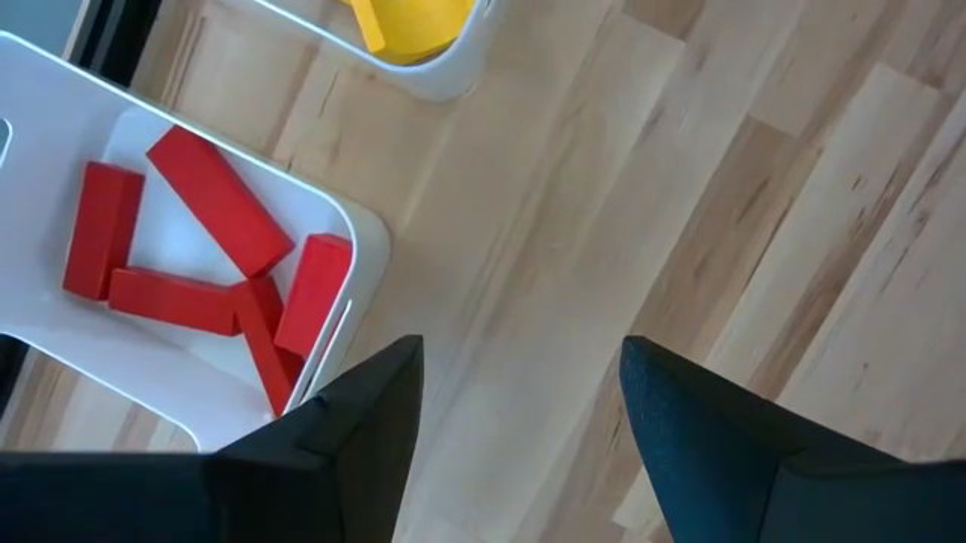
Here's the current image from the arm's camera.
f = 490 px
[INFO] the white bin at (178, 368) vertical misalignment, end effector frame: Down by 8.6 centimeters.
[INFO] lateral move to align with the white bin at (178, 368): Left by 18.3 centimeters.
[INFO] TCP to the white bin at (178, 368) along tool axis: 14.1 centimeters.
